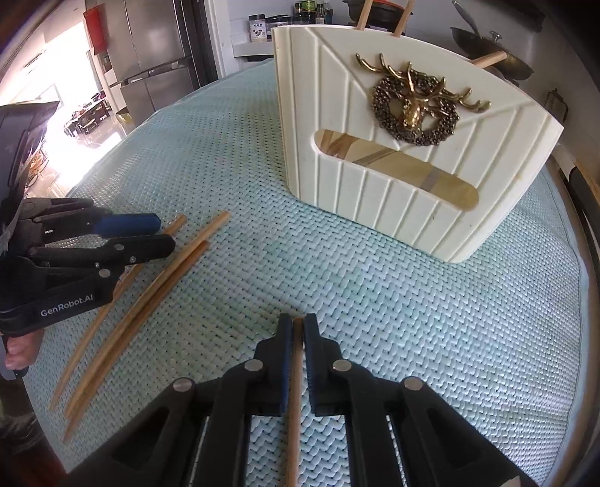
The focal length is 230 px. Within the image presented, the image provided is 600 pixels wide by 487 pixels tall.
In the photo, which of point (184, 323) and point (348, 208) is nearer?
point (184, 323)

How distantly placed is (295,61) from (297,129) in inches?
1.67

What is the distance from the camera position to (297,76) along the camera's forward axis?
0.09 m

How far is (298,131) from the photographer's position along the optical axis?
11.8 cm

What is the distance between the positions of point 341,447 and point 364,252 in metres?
0.12

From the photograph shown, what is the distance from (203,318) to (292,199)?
0.11 metres

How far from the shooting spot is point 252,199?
178 mm

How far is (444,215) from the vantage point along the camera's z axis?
110 millimetres

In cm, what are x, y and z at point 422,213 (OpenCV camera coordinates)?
(7.4, -2.7, 12.0)

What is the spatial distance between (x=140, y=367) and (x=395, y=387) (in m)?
0.15

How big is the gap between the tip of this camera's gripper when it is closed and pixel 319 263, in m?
0.04

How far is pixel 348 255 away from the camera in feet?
0.48

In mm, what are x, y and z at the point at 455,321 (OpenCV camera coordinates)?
(103, 40, 120)

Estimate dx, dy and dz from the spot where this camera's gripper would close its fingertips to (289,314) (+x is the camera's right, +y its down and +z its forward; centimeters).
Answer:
(-0.5, -0.5, 0.0)

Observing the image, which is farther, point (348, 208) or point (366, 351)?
point (348, 208)

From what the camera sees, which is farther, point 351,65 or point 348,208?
point 348,208

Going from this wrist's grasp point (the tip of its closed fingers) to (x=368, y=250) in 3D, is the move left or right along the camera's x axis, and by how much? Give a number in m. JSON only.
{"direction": "right", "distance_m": 0.046}

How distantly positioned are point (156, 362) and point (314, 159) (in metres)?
0.16

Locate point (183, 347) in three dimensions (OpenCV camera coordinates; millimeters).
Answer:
(-67, 53, 119)

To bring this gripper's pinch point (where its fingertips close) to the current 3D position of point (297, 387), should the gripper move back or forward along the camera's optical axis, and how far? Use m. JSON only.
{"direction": "back", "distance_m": 0.022}

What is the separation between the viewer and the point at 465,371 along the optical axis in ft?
0.34

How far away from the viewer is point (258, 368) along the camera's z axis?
2.97 inches

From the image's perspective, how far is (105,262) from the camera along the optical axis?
0.10 m

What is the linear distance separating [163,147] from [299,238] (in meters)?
0.24

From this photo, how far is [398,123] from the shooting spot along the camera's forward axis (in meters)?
0.08

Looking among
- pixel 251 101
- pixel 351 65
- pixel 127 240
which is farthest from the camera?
pixel 251 101

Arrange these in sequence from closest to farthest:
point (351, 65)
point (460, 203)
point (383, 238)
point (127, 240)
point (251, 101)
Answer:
point (351, 65)
point (460, 203)
point (127, 240)
point (383, 238)
point (251, 101)
